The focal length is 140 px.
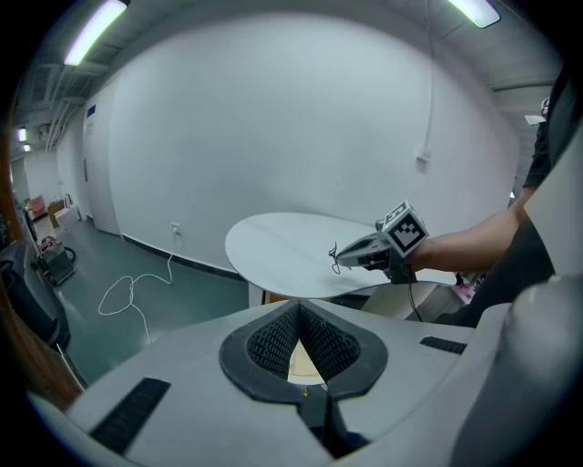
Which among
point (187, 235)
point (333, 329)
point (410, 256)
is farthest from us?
point (187, 235)

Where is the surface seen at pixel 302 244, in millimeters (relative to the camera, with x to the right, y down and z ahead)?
(31, 48, 516)

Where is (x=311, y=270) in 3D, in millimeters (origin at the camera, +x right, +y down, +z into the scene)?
(51, 112, 393)

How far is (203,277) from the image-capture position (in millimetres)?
1145

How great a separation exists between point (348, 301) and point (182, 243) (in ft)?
5.465

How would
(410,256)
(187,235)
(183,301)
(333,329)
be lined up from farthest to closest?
(187,235), (183,301), (410,256), (333,329)

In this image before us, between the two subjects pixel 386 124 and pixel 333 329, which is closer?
pixel 333 329

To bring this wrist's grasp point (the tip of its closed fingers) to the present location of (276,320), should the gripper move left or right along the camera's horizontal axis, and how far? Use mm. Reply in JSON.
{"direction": "left", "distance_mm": 19}

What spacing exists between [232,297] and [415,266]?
1238 mm

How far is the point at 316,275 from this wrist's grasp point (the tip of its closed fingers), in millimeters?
280

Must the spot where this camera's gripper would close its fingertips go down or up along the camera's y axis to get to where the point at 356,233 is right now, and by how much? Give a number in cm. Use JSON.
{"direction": "up", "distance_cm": 4.3}

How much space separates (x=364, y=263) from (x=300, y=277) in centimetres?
16.9

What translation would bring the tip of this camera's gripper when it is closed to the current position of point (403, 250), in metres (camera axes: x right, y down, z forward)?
(0.187, -0.020, 0.100)

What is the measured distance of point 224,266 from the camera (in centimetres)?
116.0

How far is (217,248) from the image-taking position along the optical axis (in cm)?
108.0

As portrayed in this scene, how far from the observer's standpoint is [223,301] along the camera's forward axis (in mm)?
1001

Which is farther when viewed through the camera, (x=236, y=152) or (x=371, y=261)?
(x=236, y=152)

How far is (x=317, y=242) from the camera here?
0.554 metres

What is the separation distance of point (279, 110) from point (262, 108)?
0.336 feet

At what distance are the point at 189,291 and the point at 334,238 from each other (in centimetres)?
125.1

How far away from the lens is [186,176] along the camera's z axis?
83.8cm

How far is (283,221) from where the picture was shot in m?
0.679

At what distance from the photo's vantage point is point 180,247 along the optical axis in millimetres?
1115

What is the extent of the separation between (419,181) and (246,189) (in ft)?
3.910

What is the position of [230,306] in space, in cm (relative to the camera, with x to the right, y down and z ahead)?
(-51.7, 60.7, 98.0)

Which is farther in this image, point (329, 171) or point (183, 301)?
point (183, 301)

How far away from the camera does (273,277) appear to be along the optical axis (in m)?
0.340
